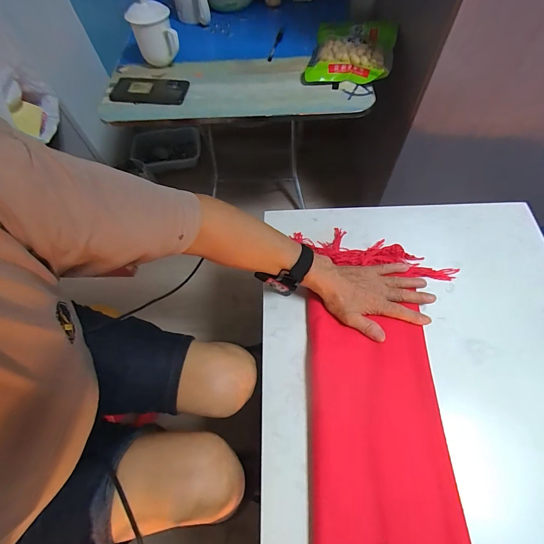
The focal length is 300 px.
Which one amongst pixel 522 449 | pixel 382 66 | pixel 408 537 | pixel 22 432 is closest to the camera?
pixel 22 432

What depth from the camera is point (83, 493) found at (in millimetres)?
365

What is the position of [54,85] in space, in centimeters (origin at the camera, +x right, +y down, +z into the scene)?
(-59.0, -50.6, 81.5)

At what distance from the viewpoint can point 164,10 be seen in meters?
0.617

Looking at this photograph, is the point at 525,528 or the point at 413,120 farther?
the point at 413,120

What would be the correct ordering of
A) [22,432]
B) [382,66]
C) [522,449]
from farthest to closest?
[382,66] → [522,449] → [22,432]

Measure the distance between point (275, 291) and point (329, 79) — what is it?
0.472m

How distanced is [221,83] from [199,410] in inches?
25.83

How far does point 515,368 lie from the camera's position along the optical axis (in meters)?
0.431

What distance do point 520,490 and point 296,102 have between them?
71.8 centimetres

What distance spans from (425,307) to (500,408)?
0.533 feet

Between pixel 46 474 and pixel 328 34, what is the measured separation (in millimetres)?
927

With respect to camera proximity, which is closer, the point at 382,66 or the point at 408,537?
the point at 408,537

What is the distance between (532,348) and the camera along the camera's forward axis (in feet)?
1.442

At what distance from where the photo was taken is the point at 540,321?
0.459 metres

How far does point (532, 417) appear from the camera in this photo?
405mm

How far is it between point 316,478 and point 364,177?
99.5cm

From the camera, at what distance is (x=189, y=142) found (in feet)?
3.975

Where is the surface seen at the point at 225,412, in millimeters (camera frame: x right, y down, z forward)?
(-66, 200, 428)

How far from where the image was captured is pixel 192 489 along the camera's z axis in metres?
0.365

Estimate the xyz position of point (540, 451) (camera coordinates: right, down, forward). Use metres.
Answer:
(0.350, 0.234, 0.391)

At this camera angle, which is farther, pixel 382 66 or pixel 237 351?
pixel 382 66

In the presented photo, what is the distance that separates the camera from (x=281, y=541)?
0.353m
